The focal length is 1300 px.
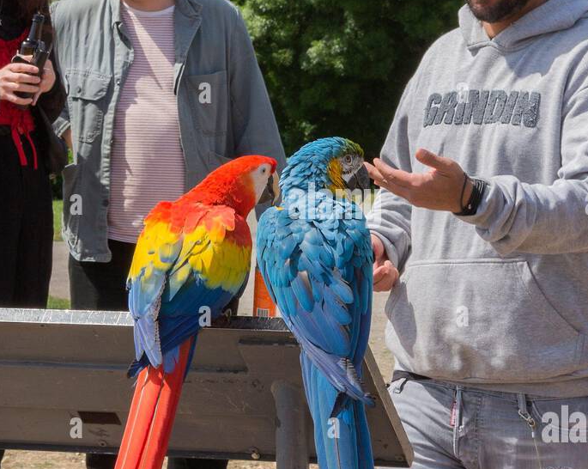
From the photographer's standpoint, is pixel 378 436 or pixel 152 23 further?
pixel 152 23

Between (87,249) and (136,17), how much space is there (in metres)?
0.77

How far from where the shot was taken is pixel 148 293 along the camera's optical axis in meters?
2.35

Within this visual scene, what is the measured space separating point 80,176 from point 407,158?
1500mm

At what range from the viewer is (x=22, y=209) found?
3.96m

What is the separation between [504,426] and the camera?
8.64ft

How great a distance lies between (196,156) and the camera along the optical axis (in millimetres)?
4072

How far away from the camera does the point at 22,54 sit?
3.79 metres

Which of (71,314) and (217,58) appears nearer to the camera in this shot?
(71,314)

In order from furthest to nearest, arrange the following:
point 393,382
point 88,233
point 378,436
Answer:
point 88,233
point 393,382
point 378,436

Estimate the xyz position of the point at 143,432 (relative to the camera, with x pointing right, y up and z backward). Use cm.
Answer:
(-26, -34, -225)

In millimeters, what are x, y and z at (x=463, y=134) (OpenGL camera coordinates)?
(353, 208, -2691)

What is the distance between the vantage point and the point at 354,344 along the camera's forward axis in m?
2.27

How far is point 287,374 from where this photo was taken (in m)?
2.43

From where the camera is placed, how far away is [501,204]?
233cm

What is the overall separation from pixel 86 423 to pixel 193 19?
1.87 m

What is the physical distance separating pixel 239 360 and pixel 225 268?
0.58 ft

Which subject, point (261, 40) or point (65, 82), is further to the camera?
point (261, 40)

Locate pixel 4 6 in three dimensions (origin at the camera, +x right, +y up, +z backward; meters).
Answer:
(-0.89, 0.70, -4.05)

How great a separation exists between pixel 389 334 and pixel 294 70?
22.4 metres

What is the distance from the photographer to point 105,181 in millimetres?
4089

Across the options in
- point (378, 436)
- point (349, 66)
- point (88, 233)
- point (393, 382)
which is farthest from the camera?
point (349, 66)

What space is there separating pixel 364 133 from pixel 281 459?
78.6 feet
